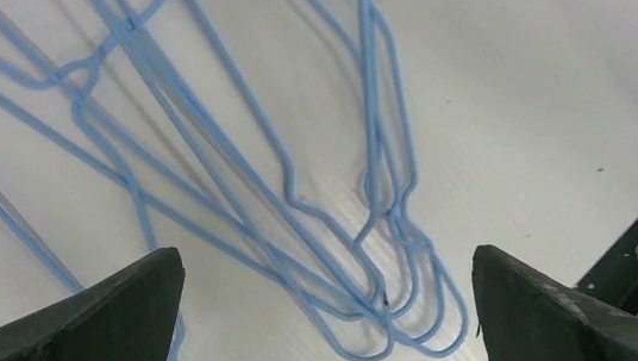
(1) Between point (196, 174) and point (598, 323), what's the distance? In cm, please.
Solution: 22.3 centimetres
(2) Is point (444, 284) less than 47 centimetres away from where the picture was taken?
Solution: yes
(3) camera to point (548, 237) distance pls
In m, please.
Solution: 0.313 metres
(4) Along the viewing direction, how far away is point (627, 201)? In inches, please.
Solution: 12.8 inches
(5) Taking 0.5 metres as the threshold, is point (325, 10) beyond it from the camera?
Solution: no
